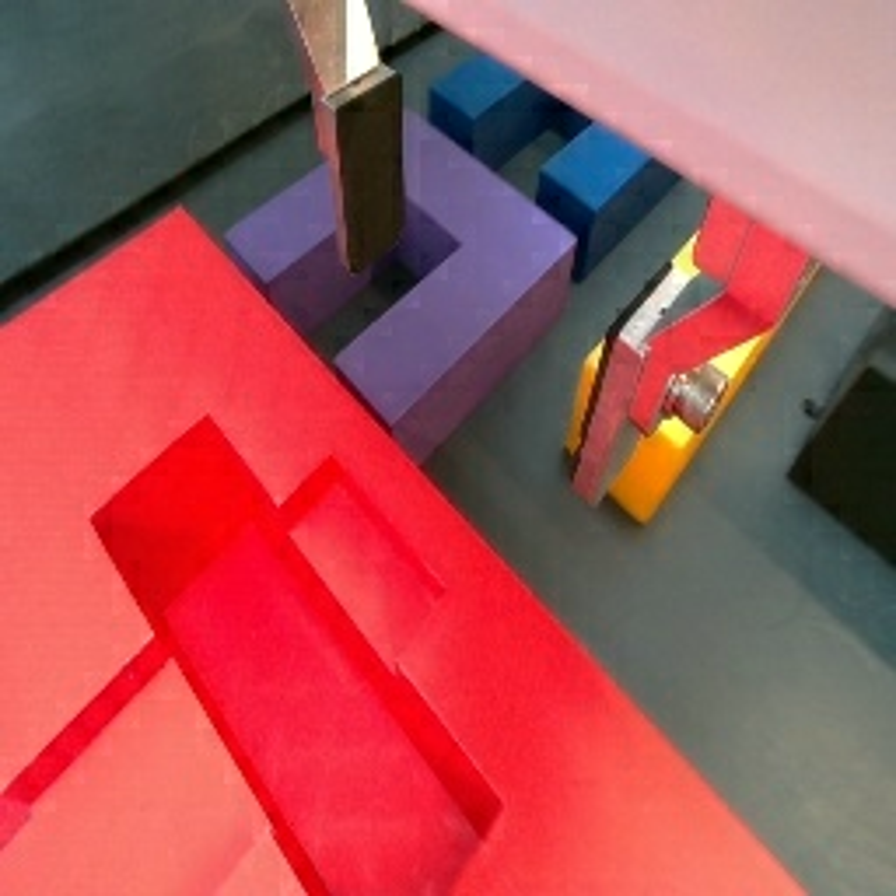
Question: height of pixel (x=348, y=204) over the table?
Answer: Its height is 7.0 centimeters.

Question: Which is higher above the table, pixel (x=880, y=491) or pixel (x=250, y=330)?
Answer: It's pixel (x=250, y=330).

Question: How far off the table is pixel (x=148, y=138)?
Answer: Its height is 2.0 centimeters.

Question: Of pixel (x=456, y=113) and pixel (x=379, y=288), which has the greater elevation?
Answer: Pixel (x=456, y=113) is higher.

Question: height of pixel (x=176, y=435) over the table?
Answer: Its height is 5.4 centimeters.

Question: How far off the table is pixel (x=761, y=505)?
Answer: Its height is 0.0 centimeters.

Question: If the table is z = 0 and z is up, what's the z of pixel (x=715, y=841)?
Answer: Its height is 5.4 centimeters.

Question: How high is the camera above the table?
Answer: The camera is at 17.1 centimeters.

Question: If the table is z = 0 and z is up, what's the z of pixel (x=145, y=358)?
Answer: Its height is 5.5 centimeters.

